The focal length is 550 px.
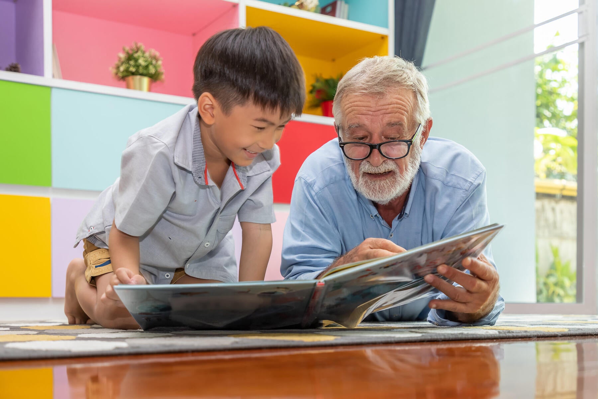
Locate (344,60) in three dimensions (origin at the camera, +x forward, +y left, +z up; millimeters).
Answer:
(3633, -299, 924)

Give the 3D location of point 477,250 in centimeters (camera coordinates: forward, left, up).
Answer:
(85, -28, -8)

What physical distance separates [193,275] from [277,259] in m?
1.40

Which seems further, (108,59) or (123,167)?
(108,59)

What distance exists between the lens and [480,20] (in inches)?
132

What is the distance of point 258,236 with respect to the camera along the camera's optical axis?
4.96 ft

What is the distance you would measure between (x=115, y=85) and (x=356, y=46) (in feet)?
4.89

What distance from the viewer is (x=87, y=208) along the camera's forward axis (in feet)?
8.11

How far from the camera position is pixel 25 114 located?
2.39 metres

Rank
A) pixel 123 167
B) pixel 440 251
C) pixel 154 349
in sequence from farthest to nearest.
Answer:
pixel 123 167
pixel 440 251
pixel 154 349

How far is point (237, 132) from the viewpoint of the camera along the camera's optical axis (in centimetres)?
126

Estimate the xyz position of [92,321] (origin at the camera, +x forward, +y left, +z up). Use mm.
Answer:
(1525, 577, -340)

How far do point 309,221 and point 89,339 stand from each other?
740mm

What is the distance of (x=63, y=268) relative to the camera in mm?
2414

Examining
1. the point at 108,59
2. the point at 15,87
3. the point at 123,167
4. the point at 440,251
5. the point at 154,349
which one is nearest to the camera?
the point at 154,349

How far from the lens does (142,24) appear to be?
316cm

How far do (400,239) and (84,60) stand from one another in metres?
2.32

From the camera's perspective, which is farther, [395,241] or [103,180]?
[103,180]

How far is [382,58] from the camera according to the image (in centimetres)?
148

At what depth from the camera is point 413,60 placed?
11.4 ft

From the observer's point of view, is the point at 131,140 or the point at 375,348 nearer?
the point at 375,348

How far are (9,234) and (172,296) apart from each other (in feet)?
6.29

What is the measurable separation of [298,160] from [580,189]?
58.8 inches
